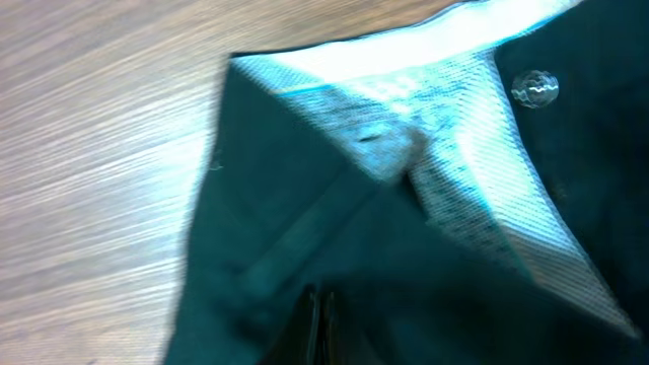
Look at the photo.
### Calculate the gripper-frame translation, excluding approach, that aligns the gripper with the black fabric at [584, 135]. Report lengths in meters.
0.108 m right, 0.031 m up

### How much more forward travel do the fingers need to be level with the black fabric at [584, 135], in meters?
about 0.059 m

